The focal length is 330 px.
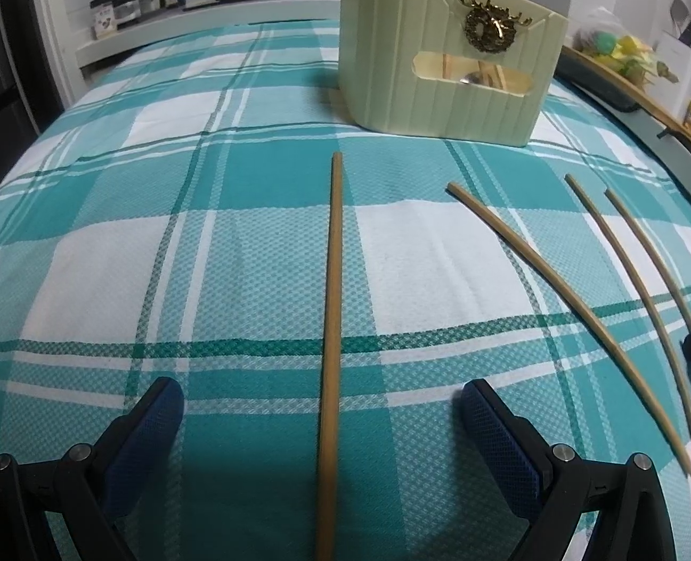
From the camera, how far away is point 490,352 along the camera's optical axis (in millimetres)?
120

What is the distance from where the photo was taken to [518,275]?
0.476ft

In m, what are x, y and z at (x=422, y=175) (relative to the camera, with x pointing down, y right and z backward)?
(-0.062, 0.046, -0.185)

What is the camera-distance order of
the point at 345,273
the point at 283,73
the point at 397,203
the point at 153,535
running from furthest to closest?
the point at 283,73 → the point at 397,203 → the point at 345,273 → the point at 153,535

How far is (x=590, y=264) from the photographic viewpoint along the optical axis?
0.515 ft

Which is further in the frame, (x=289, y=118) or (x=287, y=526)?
(x=289, y=118)

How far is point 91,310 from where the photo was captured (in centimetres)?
11.7

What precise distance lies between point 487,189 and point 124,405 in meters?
0.22

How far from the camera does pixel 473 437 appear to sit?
9.4cm

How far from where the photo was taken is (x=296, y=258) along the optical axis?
14.2 cm

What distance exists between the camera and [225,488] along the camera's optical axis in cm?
8.4

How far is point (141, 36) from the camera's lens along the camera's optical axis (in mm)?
439

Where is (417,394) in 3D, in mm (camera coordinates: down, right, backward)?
(40, 26, -109)

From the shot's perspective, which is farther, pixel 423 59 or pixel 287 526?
pixel 423 59

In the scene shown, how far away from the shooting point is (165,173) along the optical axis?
0.18 metres

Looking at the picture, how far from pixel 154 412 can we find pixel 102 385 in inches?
1.69

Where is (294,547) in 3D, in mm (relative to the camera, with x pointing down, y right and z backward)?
(81, -14, -75)

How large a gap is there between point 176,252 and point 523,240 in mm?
174

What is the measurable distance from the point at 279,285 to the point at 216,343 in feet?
0.12

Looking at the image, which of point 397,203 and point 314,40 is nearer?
point 397,203

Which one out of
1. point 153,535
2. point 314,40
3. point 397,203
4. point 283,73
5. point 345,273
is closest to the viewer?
point 153,535

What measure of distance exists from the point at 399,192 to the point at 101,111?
343mm
